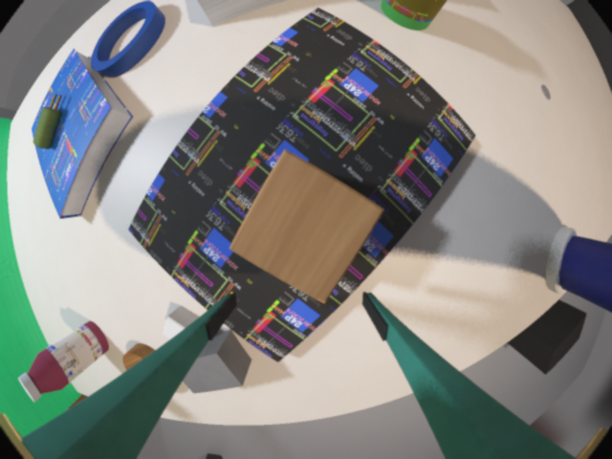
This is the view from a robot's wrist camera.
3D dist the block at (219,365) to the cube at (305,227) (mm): 133
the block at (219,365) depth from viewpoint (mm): 142
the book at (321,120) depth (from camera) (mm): 138
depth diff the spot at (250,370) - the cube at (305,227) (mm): 87
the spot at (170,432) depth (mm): 1224
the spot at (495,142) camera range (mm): 150
